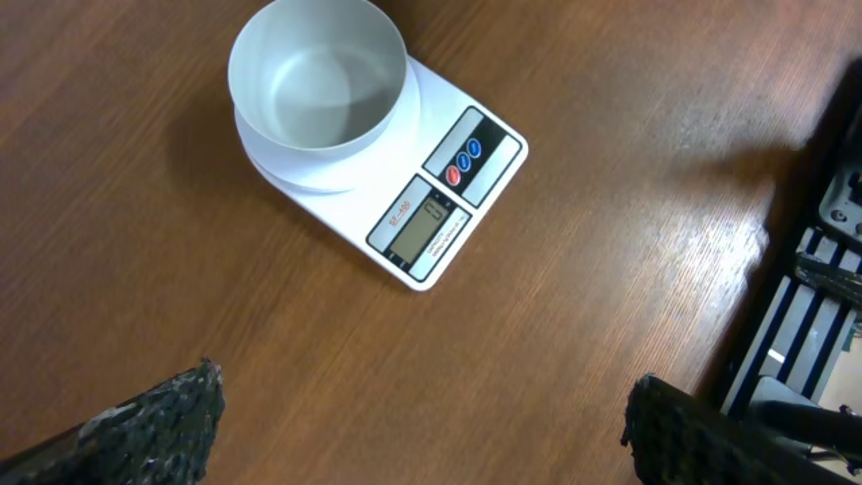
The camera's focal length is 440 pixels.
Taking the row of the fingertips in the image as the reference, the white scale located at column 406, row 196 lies above it.
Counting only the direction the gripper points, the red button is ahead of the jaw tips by 10 in.
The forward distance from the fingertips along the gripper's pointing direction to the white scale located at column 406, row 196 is 10 in.
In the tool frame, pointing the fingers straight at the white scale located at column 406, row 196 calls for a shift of 1 in left and 2 in down.
